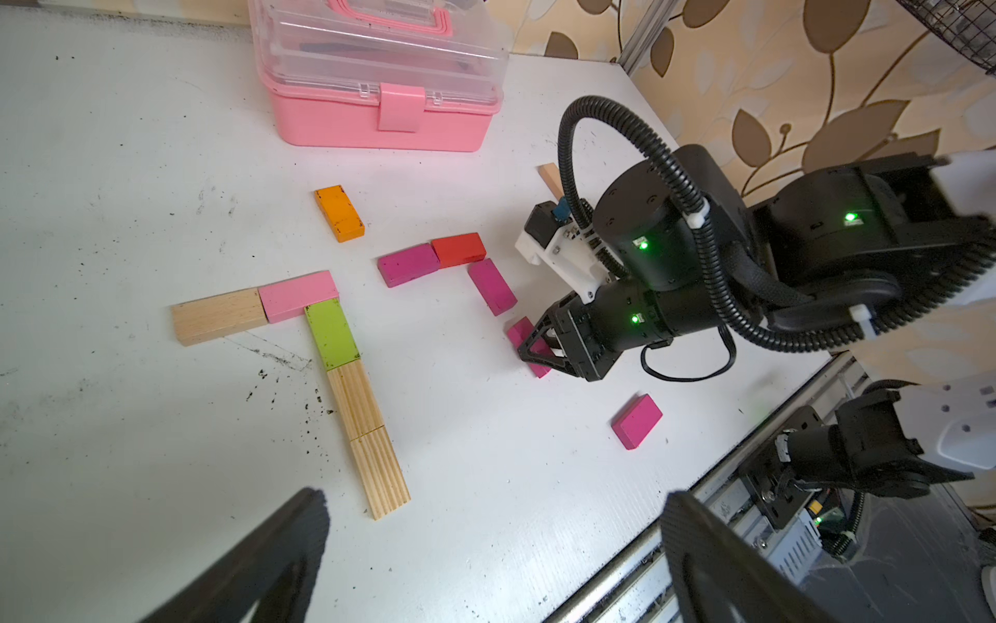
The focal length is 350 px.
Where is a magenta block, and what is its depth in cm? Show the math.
Pixel: (413, 262)
Edges: (382, 274), (435, 254)
Size in the image = sqrt((435 - 382)^2 + (274 - 254)^2) = 57 px
True size ≈ 6.0 cm
Depth = focal length * true size / size in the image = 350 * 6.0 / 57 = 36.8 cm
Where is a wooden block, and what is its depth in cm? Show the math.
Pixel: (216, 316)
Edges: (213, 296), (223, 336)
Size in the image = sqrt((223 - 213)^2 + (336 - 296)^2) = 41 px
True size ≈ 3.3 cm
Depth = focal length * true size / size in the image = 350 * 3.3 / 41 = 28.2 cm
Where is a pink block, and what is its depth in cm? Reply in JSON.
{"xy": [285, 297], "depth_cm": 30.7}
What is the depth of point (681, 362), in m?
0.458
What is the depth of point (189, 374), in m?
0.270
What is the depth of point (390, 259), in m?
0.361
